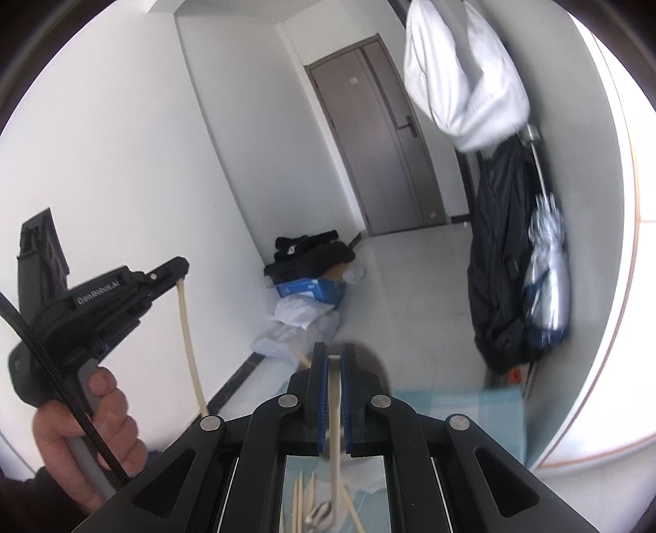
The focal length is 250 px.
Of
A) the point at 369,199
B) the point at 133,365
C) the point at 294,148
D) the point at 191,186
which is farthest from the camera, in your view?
the point at 369,199

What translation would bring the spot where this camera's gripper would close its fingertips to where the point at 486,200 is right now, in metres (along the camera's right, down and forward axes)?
(0.233, -0.168, 0.200)

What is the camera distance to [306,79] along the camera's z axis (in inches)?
75.46

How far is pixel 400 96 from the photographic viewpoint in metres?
1.757

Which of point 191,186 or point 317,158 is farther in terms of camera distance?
point 317,158

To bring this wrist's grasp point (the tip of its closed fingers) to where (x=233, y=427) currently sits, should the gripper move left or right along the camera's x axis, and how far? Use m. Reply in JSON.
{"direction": "left", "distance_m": 0.035}

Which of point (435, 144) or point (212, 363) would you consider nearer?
point (212, 363)

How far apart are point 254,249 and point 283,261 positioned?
0.610 feet

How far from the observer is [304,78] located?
191.6 centimetres

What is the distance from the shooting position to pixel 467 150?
1.023 feet

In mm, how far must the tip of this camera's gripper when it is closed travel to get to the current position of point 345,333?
1205

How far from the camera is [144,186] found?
82.2cm

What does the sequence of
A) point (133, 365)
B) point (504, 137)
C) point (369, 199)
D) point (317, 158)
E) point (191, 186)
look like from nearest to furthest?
point (504, 137) → point (133, 365) → point (191, 186) → point (317, 158) → point (369, 199)

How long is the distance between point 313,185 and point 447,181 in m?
1.219

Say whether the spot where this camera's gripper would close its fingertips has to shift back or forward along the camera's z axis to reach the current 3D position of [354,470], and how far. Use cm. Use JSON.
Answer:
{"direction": "forward", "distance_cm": 9.9}

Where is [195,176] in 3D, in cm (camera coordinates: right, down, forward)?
(-71.0, -54.6, 105.5)

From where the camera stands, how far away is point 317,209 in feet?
6.609

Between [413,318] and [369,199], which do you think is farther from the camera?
[369,199]

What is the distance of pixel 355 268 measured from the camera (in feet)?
6.034

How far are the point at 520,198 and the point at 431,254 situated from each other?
1556 mm

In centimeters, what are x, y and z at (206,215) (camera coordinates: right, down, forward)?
(-64.7, -34.7, 112.2)

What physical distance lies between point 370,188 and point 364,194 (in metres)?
0.095

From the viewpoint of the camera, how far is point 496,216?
32.0 cm

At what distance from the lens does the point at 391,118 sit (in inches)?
75.31

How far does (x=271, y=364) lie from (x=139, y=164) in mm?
1207

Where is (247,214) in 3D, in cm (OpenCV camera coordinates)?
(-51.6, -41.5, 138.5)

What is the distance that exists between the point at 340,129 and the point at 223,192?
1.560 meters
